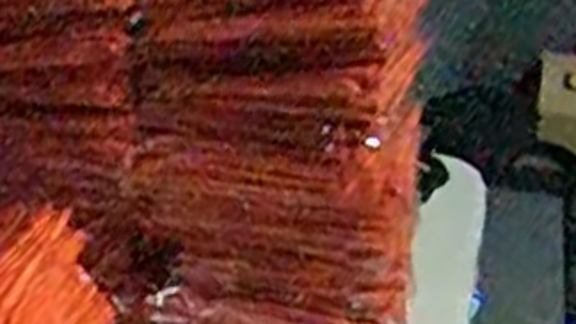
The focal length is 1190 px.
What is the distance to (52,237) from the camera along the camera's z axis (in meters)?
0.610

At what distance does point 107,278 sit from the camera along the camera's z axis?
664 mm

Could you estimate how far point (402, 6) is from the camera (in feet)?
2.063

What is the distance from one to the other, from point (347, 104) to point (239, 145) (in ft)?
0.204

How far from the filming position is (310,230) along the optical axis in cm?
63.6

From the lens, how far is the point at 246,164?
0.629 meters

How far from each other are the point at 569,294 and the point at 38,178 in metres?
0.987

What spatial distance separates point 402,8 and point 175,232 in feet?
0.562

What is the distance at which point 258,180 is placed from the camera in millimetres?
631

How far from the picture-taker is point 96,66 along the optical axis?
2.056 ft

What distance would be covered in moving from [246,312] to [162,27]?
16.4 centimetres

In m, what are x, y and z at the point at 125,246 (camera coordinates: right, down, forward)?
(-0.090, 0.046, 0.657)

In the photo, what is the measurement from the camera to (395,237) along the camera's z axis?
2.110 feet

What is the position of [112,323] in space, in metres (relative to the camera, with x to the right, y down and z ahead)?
(-0.098, 0.090, 0.669)

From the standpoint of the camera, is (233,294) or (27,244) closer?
(27,244)

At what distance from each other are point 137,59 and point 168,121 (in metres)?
0.036

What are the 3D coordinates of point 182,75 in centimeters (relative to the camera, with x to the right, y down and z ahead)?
(-5.5, -4.5, 62.3)

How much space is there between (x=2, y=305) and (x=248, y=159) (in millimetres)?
149

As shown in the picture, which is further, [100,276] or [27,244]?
[100,276]

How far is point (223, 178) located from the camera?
0.634 metres
